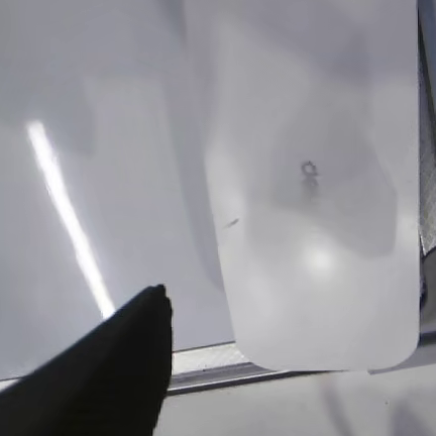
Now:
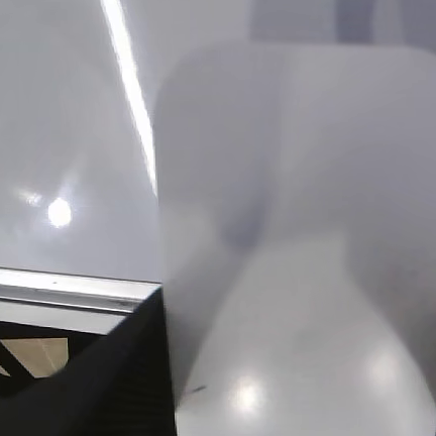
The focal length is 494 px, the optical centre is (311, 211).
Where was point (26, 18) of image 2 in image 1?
out of view
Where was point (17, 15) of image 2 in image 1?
out of view
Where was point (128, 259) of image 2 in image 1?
[4, 361]
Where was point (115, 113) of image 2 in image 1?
out of view
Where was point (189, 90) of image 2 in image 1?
out of view
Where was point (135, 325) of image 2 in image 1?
on the gripper
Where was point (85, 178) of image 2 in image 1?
out of view
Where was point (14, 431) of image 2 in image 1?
on the gripper
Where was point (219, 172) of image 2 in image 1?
out of view
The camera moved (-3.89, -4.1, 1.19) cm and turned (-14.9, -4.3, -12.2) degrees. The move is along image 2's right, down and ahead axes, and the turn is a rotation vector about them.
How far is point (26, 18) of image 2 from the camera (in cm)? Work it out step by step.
Same point in image 1: out of view, so can't triangulate
Estimated depth ≈ 16.3 cm
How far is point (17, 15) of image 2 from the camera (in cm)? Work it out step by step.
Same point in image 1: out of view, so can't triangulate
Estimated depth ≈ 16.4 cm
